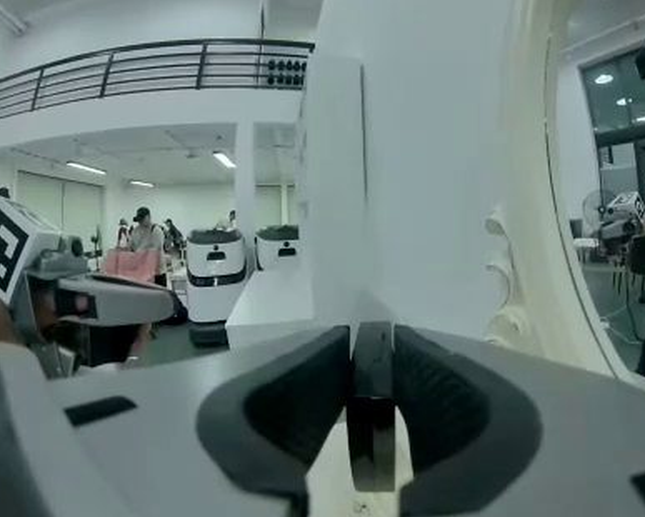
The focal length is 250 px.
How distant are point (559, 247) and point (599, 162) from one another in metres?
0.105

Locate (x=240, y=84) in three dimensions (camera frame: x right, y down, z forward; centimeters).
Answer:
(-119.8, -225.5, 284.3)

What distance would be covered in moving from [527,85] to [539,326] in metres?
0.277

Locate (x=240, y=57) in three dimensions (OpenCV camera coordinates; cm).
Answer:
(-126.0, -266.6, 275.6)

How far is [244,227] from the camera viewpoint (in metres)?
2.908

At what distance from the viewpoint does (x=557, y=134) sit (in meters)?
0.183

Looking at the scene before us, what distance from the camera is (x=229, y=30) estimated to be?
8.880ft

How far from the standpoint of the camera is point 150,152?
144.91 inches

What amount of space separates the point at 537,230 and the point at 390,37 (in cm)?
80.1

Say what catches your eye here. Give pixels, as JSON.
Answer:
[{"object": "flat dark makeup case", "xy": [370, 402]}]

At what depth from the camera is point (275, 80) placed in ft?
9.519

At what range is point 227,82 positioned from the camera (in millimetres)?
2806

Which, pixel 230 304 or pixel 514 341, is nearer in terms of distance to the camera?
pixel 514 341

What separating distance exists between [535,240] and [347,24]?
64.29 inches

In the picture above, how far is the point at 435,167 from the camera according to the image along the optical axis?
0.493 m

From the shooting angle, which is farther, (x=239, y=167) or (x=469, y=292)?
(x=239, y=167)

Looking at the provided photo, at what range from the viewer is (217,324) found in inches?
91.84

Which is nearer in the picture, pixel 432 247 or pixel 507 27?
pixel 507 27
